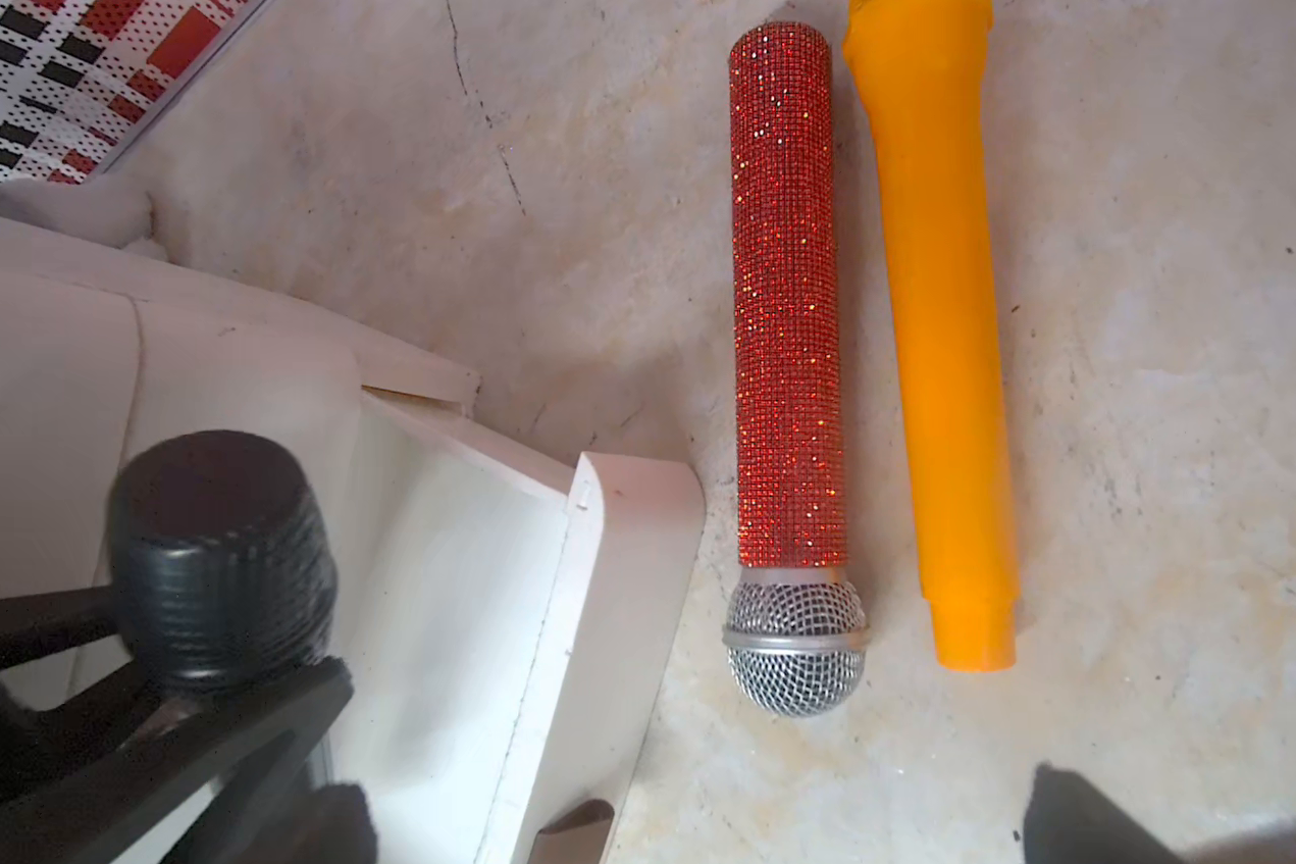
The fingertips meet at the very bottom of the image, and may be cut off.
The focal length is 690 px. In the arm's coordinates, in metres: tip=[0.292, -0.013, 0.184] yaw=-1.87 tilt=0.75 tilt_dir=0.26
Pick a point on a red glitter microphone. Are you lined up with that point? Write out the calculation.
Red glitter microphone: at (796, 622)
Spot straight below the gripper: (911, 667)
Offset right in the picture ≈ -0.027 m
Offset up in the picture ≈ 0.018 m
Picture right, in the arm's axes = (cos(yaw), sin(yaw)) = (cos(-1.87), sin(-1.87)) = (-0.295, -0.956)
Picture up, in the arm's axes = (-sin(yaw), cos(yaw)) = (0.956, -0.295)
Move = offset right × picture right + offset up × picture up = -0.027 × (-0.295, -0.956) + 0.018 × (0.956, -0.295) = (0.025, 0.021) m
Goal = tip + move = (0.292, -0.013) + (0.025, 0.021) = (0.317, 0.008) m
Distance to move = √(0.025² + 0.021²) = 0.033 m
Lined up (within 0.02 m)? 0.033 ≥ 0.02, so no
